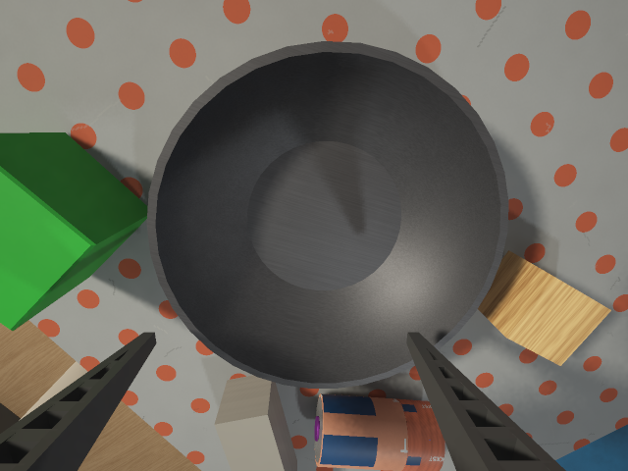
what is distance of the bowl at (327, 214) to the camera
15.2 cm
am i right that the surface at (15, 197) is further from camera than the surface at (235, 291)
No
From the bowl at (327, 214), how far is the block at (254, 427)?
10.5 cm
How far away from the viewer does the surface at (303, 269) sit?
16.0 cm
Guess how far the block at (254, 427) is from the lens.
15.7 cm
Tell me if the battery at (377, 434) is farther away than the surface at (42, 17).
Yes
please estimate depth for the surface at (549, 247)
16.7 cm
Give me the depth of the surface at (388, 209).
15.3 cm
